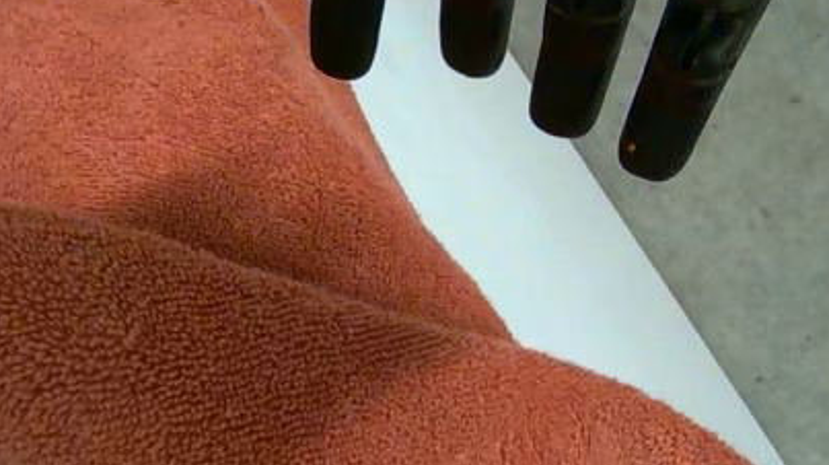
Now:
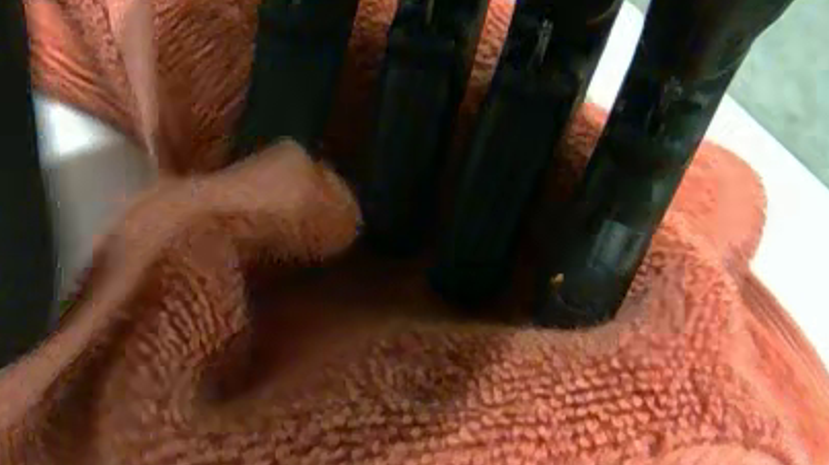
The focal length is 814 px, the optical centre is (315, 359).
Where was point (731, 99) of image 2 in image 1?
[703, 343]
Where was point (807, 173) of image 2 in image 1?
[760, 437]
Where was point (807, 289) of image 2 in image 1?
out of view
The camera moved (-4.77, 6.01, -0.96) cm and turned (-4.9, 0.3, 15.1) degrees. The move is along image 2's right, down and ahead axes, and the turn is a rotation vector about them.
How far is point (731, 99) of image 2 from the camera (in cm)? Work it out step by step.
In image 1: (703, 343)
Lens distortion: small
Corrected for the turn = (703, 343) rotated by (4.9, -0.3, -15.1) degrees = (675, 173)
Parallax in y = 173 − 99 = 74 px
Pixels from centre = 173 − 359 = -186 px
Depth = (focal length × move down − pixels from centre × move ahead) ÷ parallax = (814 × 6.01 − (-186) × (-0.96)) ÷ 74 = (4892.14 − 178.56) ÷ 74 = 4713.58 ÷ 74 = 63.7 cm
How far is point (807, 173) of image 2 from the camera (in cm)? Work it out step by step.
In image 1: (760, 437)
Lens distortion: small
Corrected for the turn = (760, 437) rotated by (4.9, -0.3, -15.1) degrees = (751, 250)
Parallax in y = 250 − 173 = 77 px
Pixels from centre = 250 − 359 = -109 px
Depth = (focal length × move down − pixels from centre × move ahead) ÷ parallax = (814 × 6.01 − (-109) × (-0.96)) ÷ 77 = (4892.14 − 104.64) ÷ 77 = 4787.5 ÷ 77 = 62.2 cm
